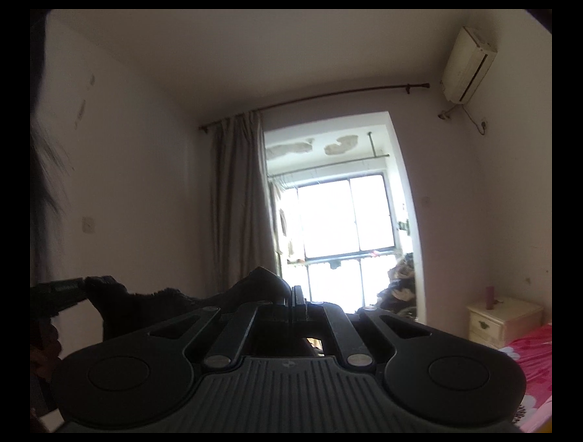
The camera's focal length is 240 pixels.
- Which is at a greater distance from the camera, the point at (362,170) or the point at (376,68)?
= point at (362,170)
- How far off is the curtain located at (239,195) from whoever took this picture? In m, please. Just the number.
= 2.0
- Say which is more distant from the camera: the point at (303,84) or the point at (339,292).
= point at (339,292)
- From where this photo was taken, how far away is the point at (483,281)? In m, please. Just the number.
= 1.5
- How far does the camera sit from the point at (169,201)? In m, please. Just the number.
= 1.8
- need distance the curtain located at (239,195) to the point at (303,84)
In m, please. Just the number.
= 1.2
